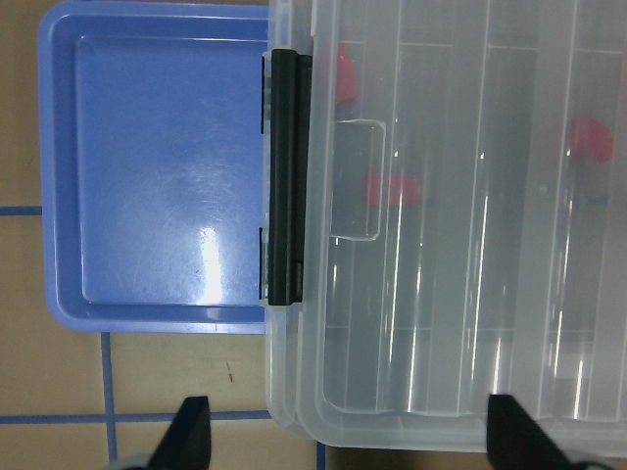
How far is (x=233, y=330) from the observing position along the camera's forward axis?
1.584 feet

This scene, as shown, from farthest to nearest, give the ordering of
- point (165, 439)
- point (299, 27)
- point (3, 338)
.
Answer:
point (3, 338)
point (299, 27)
point (165, 439)

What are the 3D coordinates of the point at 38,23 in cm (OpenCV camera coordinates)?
(-29.0, -22.0, 46.8)

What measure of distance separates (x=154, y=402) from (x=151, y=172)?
258 mm

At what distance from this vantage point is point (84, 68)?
0.472 meters

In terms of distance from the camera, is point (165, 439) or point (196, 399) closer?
point (165, 439)

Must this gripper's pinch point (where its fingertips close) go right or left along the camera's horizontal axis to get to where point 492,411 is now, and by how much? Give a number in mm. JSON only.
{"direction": "right", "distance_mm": 43}

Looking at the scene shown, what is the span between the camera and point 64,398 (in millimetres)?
508

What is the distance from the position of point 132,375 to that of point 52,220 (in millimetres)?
189

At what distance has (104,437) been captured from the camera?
1.686ft

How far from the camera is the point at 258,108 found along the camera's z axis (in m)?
0.479

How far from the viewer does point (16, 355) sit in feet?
1.647

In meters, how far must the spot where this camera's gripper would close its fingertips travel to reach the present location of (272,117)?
0.212

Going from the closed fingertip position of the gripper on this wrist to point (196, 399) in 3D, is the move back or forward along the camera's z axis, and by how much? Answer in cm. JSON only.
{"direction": "back", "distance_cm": 2.0}

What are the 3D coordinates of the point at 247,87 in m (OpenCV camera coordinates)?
(-0.074, -0.155, 0.477)

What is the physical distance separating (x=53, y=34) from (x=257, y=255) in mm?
300

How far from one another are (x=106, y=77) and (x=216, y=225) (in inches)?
7.53

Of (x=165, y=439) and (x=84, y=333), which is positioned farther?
(x=84, y=333)

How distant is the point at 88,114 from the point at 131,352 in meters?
0.262

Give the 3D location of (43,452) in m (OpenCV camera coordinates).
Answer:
(-0.313, 0.250, 0.514)

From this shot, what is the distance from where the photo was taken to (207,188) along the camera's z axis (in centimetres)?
48.6

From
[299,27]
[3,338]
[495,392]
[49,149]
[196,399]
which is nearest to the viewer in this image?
[196,399]

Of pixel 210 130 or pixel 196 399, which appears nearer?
pixel 196 399

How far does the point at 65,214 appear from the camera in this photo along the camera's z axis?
47.1 centimetres

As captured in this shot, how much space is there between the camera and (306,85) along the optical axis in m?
0.317

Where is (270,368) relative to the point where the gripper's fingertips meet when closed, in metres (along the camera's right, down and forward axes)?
(-0.046, 0.040, 0.172)

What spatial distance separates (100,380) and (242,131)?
319 mm
